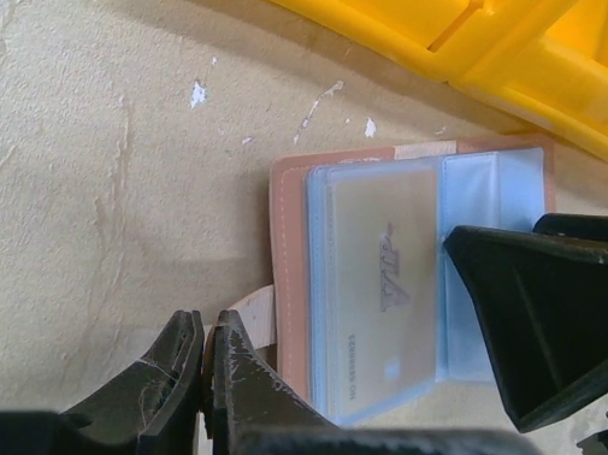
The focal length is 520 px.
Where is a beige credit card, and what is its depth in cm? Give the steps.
Position in the image: (381, 326)
Edges: (382, 175), (382, 406)
Span in the image = 406 - 175 = 231 px
Physical span ≈ 8.9 cm
Distance from the camera = focal length · physical span / span in the image = 520 · 8.9 / 231 = 20.0 cm
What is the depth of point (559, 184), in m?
0.250
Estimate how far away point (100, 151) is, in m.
0.158
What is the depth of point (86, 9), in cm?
15.2
